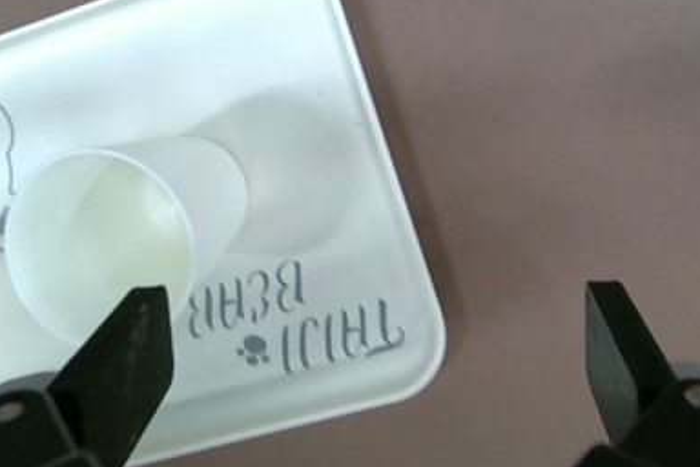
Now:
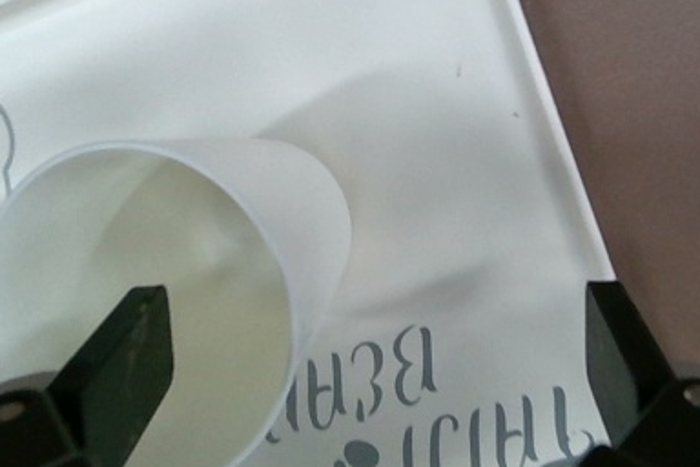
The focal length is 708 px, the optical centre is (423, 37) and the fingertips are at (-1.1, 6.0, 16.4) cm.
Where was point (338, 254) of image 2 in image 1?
[238, 212]
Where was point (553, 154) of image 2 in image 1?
[378, 153]
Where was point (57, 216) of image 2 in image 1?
[50, 194]
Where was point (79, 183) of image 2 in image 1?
[64, 171]
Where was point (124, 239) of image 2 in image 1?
[95, 206]
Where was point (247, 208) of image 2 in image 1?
[177, 193]
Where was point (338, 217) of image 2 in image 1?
[237, 188]
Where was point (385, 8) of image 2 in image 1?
[270, 50]
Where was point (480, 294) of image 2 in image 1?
[332, 239]
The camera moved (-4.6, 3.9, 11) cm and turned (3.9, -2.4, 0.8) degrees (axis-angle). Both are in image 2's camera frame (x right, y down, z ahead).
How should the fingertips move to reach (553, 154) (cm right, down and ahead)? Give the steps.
Same point in image 1: (378, 153)
Lens distortion: small
Without the rotation = (378, 153) rotated by (-3.9, 2.4, -0.8) degrees = (409, 203)
Shift in x = 409 - 553 = -144 px
Pixels from centre = 409 - 423 = -14 px
Depth = (focal length * move right - pixels from centre * move ahead) / shift = (708 * (-4.6) - (-14) * 11) / (-144) = (-3256.8 - (-154)) / (-144) = -3102.8 / (-144) = 21.5 cm
Right of the camera = (x - centre x) * depth / focal length = (553 - 423) * 21.5 / 708 = 3.9 cm
Down from the camera = (y - centre y) * depth / focal length = (154 - 37) * 21.5 / 708 = 3.6 cm
From the fingertips = (right, down, depth) - fingertips = (3.9, 3.6, 21.5) - (-1.1, 6.0, 16.4) = (5.0, -2.4, 5.1) cm
Between the fingers? no
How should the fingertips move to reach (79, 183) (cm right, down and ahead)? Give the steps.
Same point in image 1: (64, 171)
Lens distortion: small
Without the rotation = (64, 171) rotated by (-3.9, 2.4, -0.8) degrees = (98, 223)
Shift in y = 223 - 183 = 40 px
Pixels from centre = 223 - 37 = 186 px
Depth = (focal length * move down - pixels from centre * move ahead) / shift = (708 * 3.9 - 186 * 11) / 40 = (2761.2 - 2046) / 40 = 715.2 / 40 = 17.9 cm
Right of the camera = (x - centre x) * depth / focal length = (79 - 423) * 17.9 / 708 = -8.7 cm
Down from the camera = (y - centre y) * depth / focal length = (183 - 37) * 17.9 / 708 = 3.7 cm
From the fingertips = (right, down, depth) - fingertips = (-8.7, 3.7, 17.9) - (-1.1, 6.0, 16.4) = (-7.6, -2.3, 1.5) cm
Between the fingers? no
